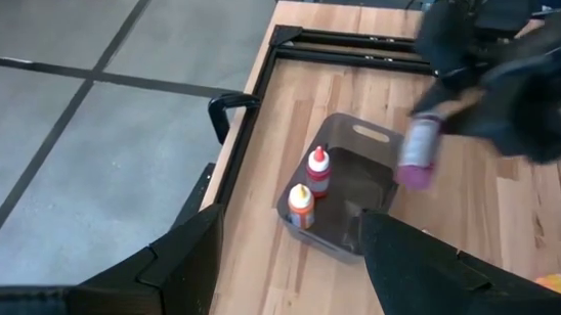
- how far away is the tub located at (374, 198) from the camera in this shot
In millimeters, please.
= 532
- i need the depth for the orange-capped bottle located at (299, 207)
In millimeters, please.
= 452
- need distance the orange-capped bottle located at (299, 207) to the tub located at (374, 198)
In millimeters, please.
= 147
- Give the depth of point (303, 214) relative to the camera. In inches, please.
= 18.3
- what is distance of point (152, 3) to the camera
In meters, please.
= 2.325
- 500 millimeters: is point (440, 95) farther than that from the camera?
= no
